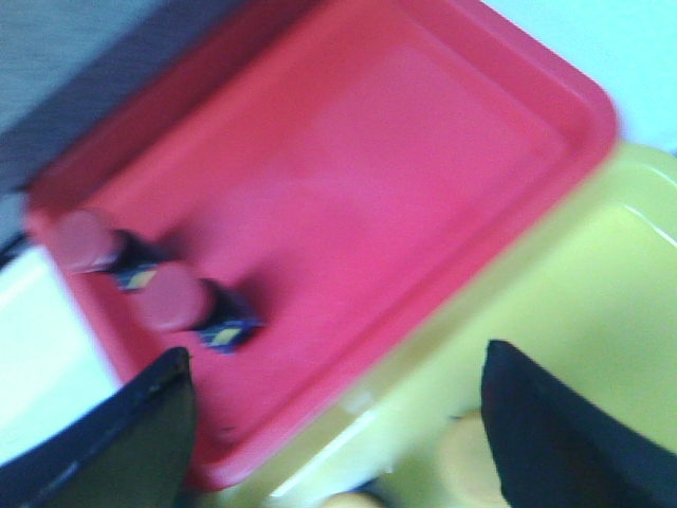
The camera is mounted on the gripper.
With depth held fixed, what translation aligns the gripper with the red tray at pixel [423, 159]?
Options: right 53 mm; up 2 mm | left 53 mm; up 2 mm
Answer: right 53 mm; up 2 mm
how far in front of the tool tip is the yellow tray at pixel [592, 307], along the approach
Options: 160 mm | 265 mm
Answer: 160 mm
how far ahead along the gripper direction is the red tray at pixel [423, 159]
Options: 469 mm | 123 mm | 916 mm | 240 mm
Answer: 240 mm
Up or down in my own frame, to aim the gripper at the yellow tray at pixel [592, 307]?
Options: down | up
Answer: down
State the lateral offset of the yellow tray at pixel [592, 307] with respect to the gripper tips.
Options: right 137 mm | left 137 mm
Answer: right 137 mm
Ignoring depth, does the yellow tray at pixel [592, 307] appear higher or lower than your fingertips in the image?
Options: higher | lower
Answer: higher
